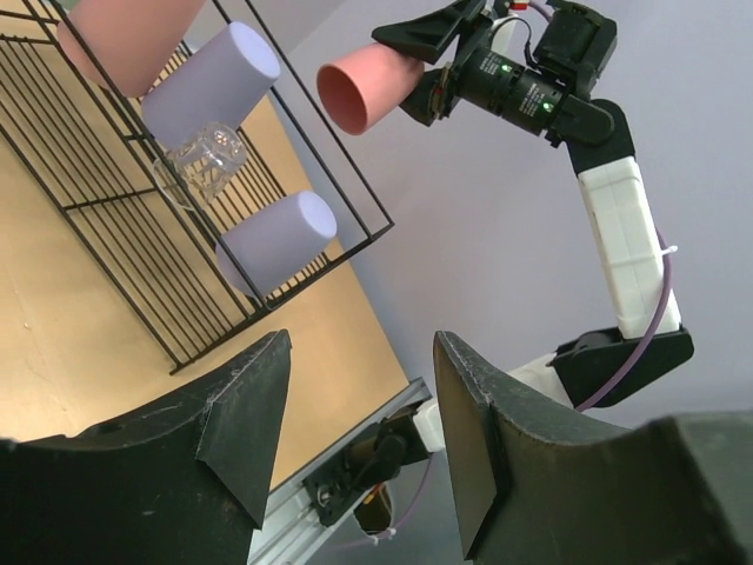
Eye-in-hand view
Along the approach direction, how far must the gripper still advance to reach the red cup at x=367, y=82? 0.361 metres
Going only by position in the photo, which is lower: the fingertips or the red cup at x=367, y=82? the fingertips
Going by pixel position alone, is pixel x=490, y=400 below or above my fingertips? below
